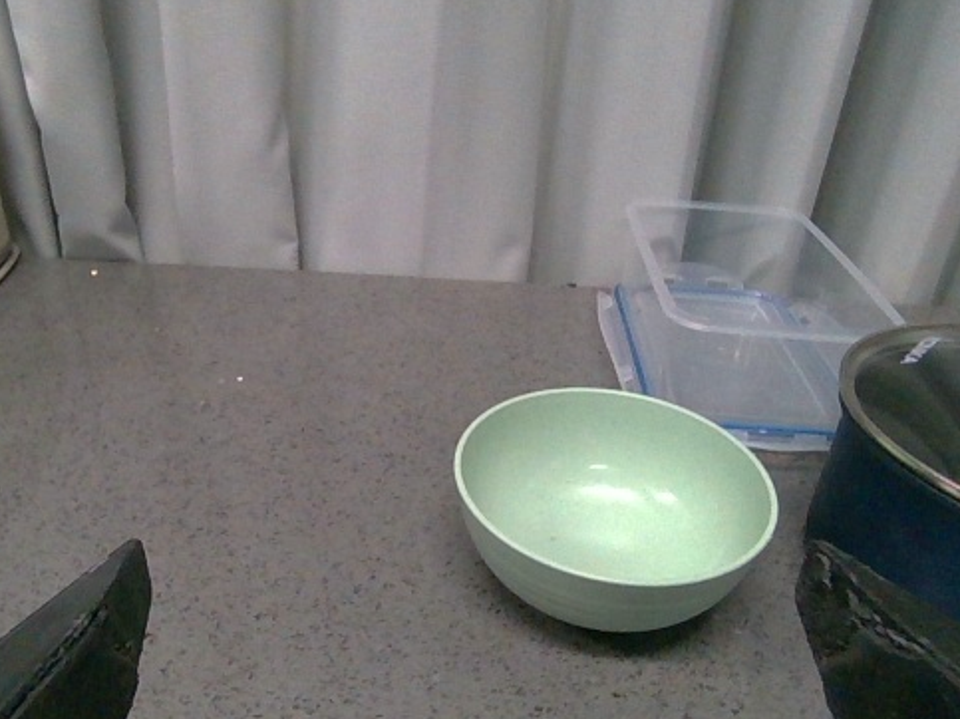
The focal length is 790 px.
(1) Because of the dark blue lidded pot at (939, 473), which side of the frame is the risky lane, left or right?
Solution: Right
(2) If an object sitting exactly at the photo's centre swapped places with the dark blue lidded pot at (939, 473), which way would that object move, right or left?
Solution: Right
